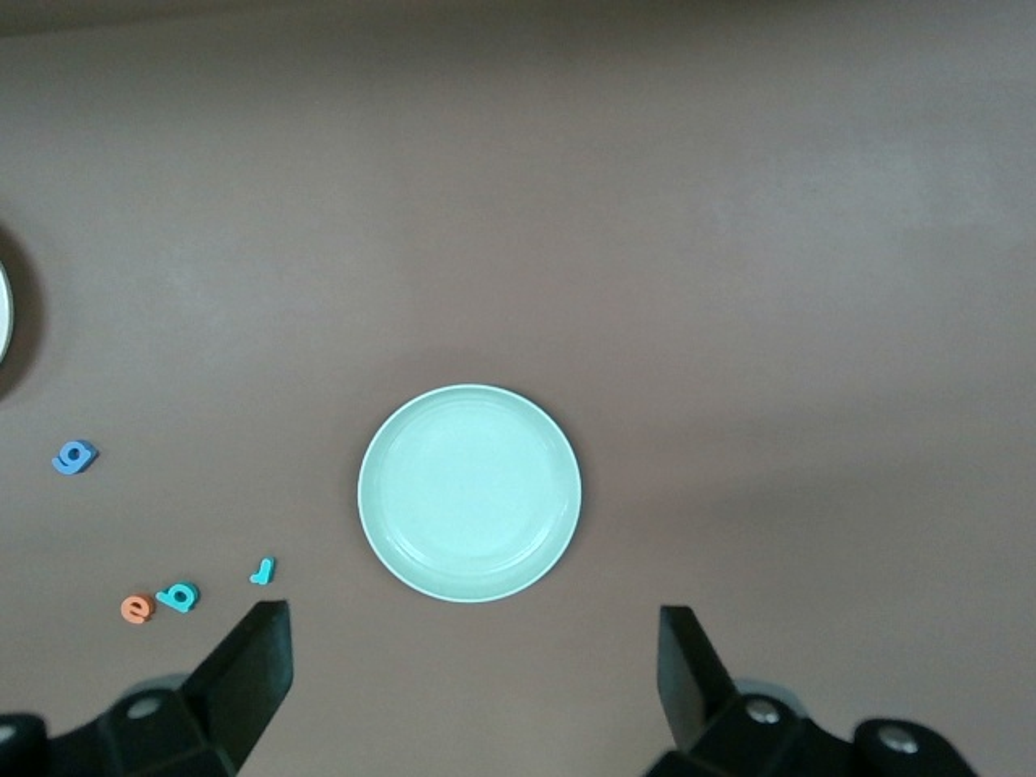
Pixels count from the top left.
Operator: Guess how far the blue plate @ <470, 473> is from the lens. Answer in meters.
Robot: Close to 0.576 meters.
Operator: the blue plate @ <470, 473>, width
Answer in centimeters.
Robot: The blue plate @ <470, 473>: about 19.7 centimeters.
